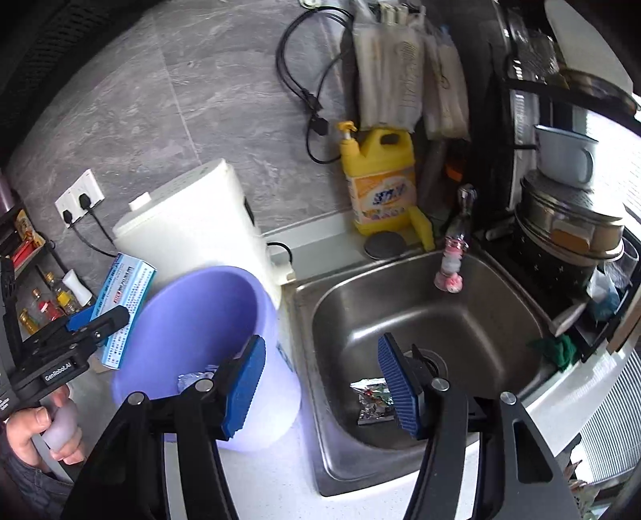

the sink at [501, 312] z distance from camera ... 34.9 cm.
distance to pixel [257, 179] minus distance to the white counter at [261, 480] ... 24.7 cm.
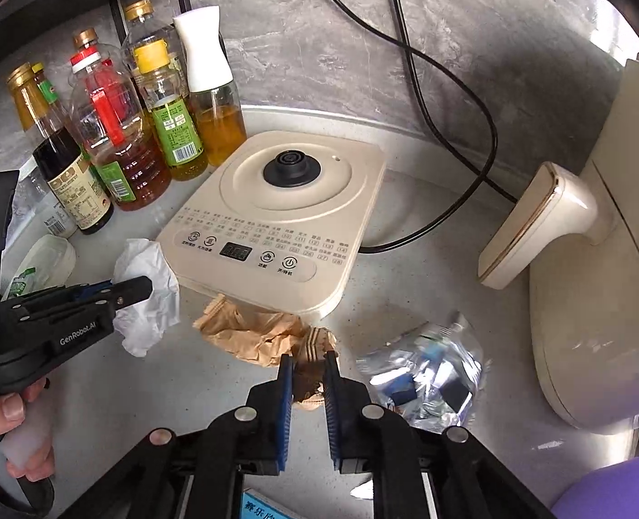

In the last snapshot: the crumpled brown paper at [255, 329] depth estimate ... 14.3 cm.
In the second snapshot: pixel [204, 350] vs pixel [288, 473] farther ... Pixel [204, 350].
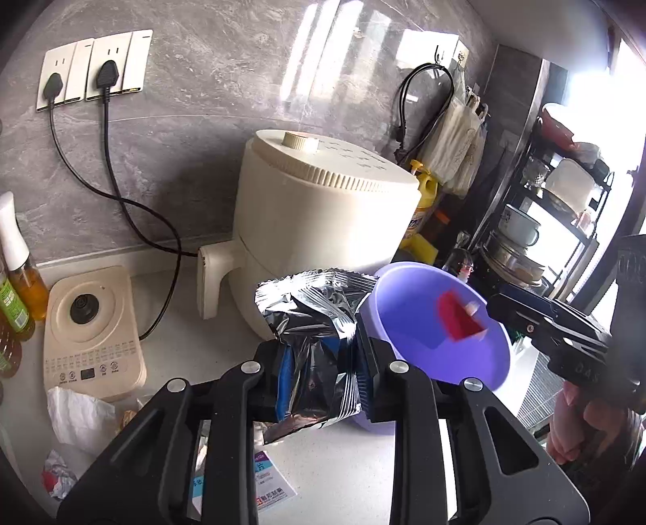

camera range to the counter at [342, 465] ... 21.6 cm.
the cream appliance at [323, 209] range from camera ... 20.6 cm.
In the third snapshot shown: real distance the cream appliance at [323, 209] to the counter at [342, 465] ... 28.3 cm.
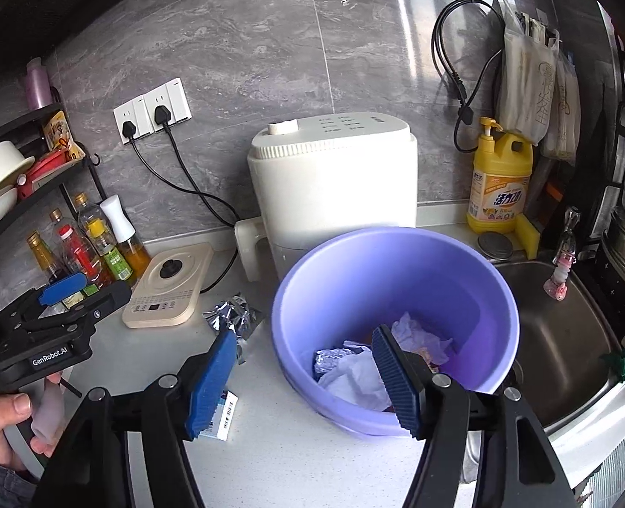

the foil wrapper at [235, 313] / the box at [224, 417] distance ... 15.4 cm.
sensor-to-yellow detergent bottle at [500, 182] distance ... 38.9 cm.
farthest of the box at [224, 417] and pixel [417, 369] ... The box at [224, 417].
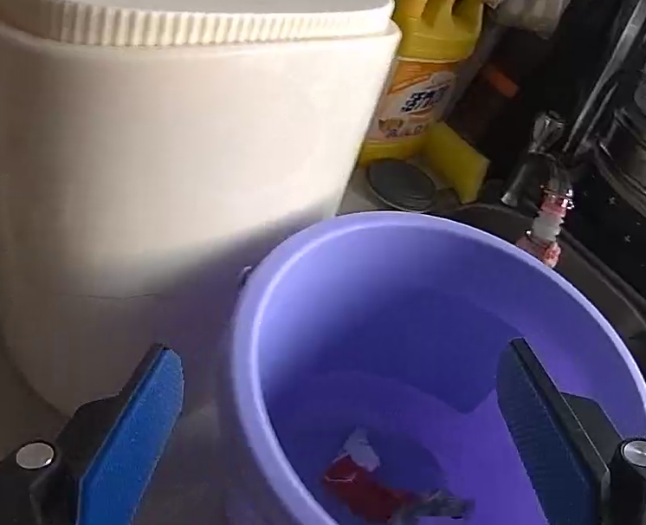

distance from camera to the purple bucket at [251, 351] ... 17.6 cm.
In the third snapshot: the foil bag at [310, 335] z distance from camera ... 10.1 cm.
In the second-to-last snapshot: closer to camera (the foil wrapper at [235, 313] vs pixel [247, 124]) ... The foil wrapper at [235, 313].
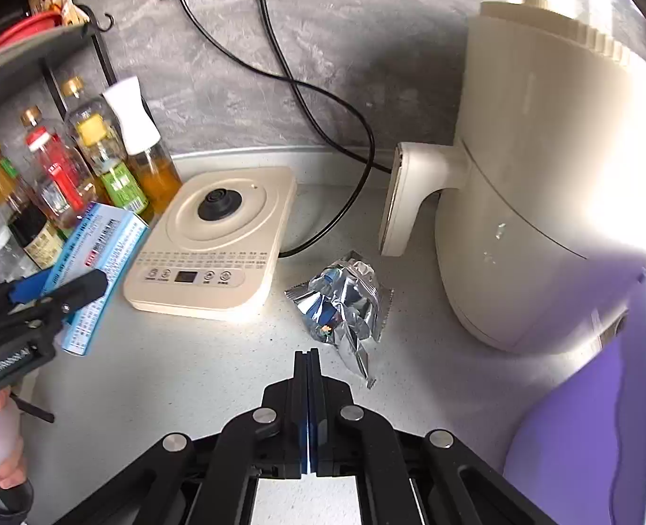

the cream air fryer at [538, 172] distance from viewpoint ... 11.4 cm.
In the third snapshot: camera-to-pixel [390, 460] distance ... 22.7 cm.
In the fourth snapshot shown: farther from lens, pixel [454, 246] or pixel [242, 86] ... Pixel [242, 86].
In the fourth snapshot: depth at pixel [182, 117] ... 38.6 cm.
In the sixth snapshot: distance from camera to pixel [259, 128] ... 34.5 cm.
